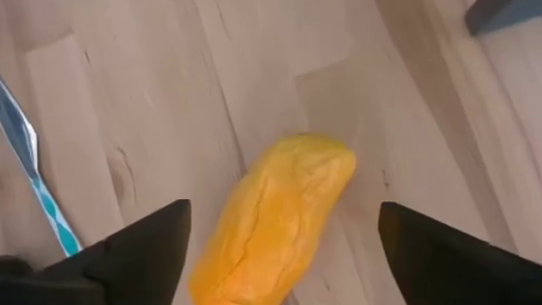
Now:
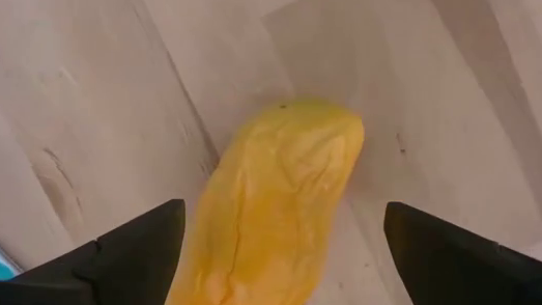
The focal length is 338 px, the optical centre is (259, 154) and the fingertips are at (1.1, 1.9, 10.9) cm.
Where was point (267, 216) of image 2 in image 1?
[278, 205]
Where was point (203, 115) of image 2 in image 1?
[240, 137]
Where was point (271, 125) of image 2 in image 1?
[290, 143]
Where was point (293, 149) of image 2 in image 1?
[303, 163]
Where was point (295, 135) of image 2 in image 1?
[305, 154]
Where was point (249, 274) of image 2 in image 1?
[260, 245]
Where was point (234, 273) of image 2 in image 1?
[250, 242]
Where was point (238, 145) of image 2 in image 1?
[265, 154]
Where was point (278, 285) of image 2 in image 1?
[280, 259]
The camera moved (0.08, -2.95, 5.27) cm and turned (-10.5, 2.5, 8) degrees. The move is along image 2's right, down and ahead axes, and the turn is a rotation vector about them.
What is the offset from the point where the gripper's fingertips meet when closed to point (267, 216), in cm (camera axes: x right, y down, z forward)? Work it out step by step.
Same point in image 1: (278, 205)
Lens distortion: small
Without the rotation = (278, 205) rotated by (10.5, -2.5, -8) degrees = (266, 141)
Parallax in y = 141 − 216 = -75 px
Pixels from centre = 141 − 154 = -13 px
Depth = (focal length × move down − pixels from centre × move ahead) / parallax = (338 × (-2.95) − (-13) × 5.27) / (-75) = (-997.1 − (-68.51)) / (-75) = -928.59 / (-75) = 12.4 cm
Right of the camera = (x − centre x) × depth / focal length = (267 − 259) × 12.4 / 338 = 0.3 cm
Down from the camera = (y − centre y) × depth / focal length = (216 − 154) × 12.4 / 338 = 2.3 cm
From the fingertips = (right, down, depth) − fingertips = (0.3, 2.3, 12.4) − (1.1, 1.9, 10.9) = (-0.8, 0.4, 1.5) cm
Between the fingers? maybe
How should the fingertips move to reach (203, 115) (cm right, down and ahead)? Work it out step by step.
Same point in image 1: (240, 137)
Lens distortion: small
Without the rotation = (240, 137) rotated by (10.5, -2.5, -8) degrees = (218, 78)
Parallax in y = 78 − 115 = -37 px
Pixels from centre = 78 − 154 = -76 px
Depth = (focal length × move down − pixels from centre × move ahead) / parallax = (338 × (-2.95) − (-76) × 5.27) / (-37) = (-997.1 − (-400.52)) / (-37) = -596.58 / (-37) = 16.1 cm
Right of the camera = (x − centre x) × depth / focal length = (203 − 259) × 16.1 / 338 = -2.7 cm
Down from the camera = (y − centre y) × depth / focal length = (115 − 154) × 16.1 / 338 = -1.9 cm
From the fingertips = (right, down, depth) − fingertips = (-2.7, -1.9, 16.1) − (1.1, 1.9, 10.9) = (-3.8, -3.8, 5.2) cm
Between the fingers? no
